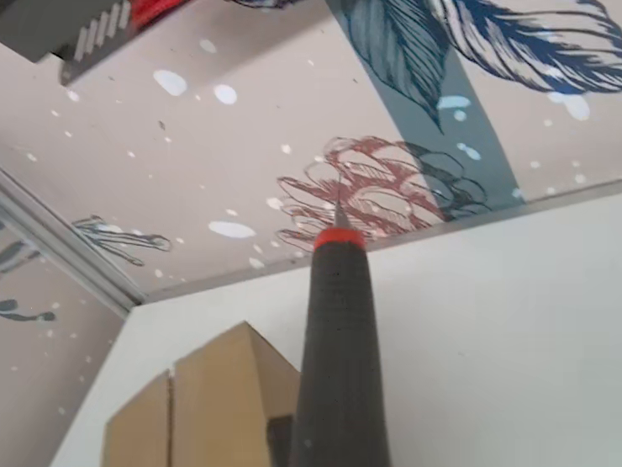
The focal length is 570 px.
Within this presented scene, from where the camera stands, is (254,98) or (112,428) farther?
(254,98)

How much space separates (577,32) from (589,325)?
0.216 meters

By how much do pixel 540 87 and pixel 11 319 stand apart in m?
0.728

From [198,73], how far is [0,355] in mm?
474

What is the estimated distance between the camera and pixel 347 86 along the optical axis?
0.549 metres

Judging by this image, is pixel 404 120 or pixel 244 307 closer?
pixel 404 120

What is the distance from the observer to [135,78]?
624mm

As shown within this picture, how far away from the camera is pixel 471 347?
46.6 centimetres

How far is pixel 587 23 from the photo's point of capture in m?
0.440

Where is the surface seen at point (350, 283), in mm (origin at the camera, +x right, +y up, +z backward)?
(7, -9, -103)

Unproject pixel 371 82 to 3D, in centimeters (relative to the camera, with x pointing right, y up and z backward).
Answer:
(5.8, 13.2, -53.9)

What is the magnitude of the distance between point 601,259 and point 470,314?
114 mm

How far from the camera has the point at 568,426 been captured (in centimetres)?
37.7

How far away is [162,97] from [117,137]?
10.1 cm

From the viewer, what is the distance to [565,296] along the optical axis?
444mm

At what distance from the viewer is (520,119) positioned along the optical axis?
1.680 ft

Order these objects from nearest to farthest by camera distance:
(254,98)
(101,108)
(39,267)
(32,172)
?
1. (254,98)
2. (101,108)
3. (32,172)
4. (39,267)

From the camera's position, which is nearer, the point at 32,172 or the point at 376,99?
the point at 376,99

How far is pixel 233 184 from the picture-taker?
69.1cm

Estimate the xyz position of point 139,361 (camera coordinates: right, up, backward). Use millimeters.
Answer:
(-229, -164, -774)

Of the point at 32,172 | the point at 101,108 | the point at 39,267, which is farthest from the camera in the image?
the point at 39,267

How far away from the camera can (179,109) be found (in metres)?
0.636

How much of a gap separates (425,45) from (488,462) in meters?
0.324
